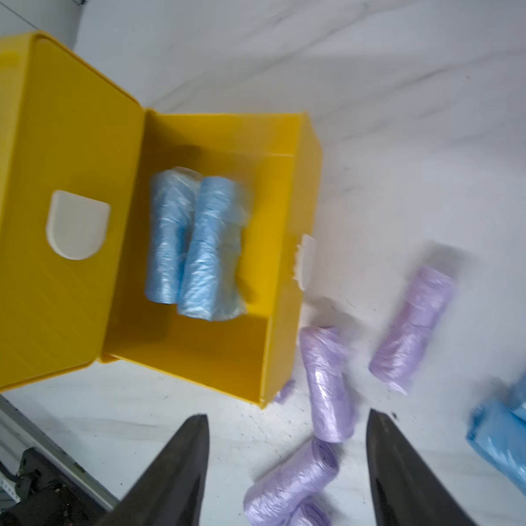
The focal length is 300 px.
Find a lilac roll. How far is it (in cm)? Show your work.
Pixel: (397, 358)
Edge pixels: (386, 383), (438, 271)
Span in pixels = √((438 - 386)² + (383 - 271)²) = 123 px
Physical span ≈ 10.1 cm
Depth = focal length · physical span / span in pixels = 300 · 10.1 / 123 = 24.6 cm
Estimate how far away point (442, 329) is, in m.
0.274
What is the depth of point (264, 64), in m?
0.369
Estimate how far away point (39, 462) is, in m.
0.440
